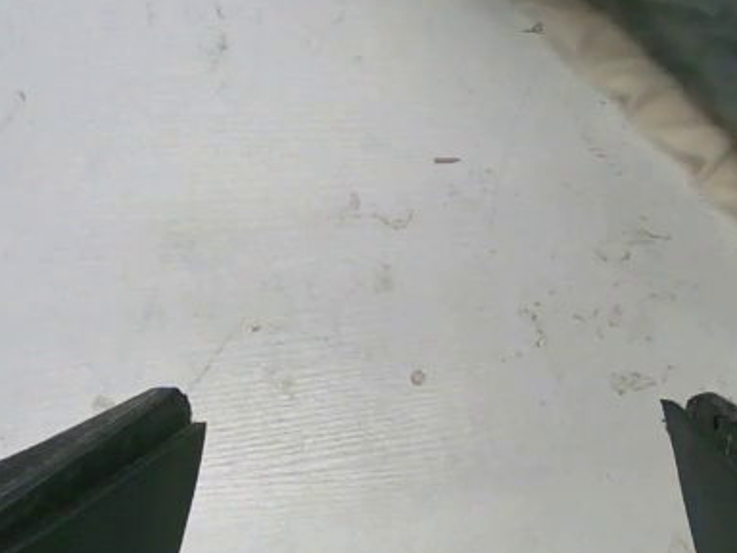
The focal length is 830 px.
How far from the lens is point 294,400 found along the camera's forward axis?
37.2cm

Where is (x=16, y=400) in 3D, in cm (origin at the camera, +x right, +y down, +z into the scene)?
(-14.8, 5.3, 36.8)

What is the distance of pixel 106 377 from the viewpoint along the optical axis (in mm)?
372

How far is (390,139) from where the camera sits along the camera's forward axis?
413 millimetres

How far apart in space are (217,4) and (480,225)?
0.568 ft

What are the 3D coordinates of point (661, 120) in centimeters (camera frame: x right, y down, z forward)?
(15.4, -8.2, 42.3)

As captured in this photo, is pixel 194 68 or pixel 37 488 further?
pixel 194 68

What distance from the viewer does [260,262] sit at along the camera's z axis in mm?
391

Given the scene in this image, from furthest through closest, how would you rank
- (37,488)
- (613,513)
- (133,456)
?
(613,513), (133,456), (37,488)

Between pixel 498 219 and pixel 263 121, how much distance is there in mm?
123

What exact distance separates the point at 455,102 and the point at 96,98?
0.172m

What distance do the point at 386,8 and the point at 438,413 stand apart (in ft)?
0.692

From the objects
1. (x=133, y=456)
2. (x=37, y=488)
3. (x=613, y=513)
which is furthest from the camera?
(x=613, y=513)

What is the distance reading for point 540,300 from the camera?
390mm

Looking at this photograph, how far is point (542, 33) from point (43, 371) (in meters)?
0.293

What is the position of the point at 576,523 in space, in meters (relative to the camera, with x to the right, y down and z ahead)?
(0.093, 0.110, 0.358)

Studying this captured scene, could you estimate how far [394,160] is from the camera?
1.345 feet

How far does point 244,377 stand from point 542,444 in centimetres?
13.7

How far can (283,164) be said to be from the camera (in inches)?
16.01

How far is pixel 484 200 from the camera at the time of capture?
0.405 meters

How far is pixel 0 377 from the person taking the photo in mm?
370

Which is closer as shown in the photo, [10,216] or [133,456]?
[133,456]
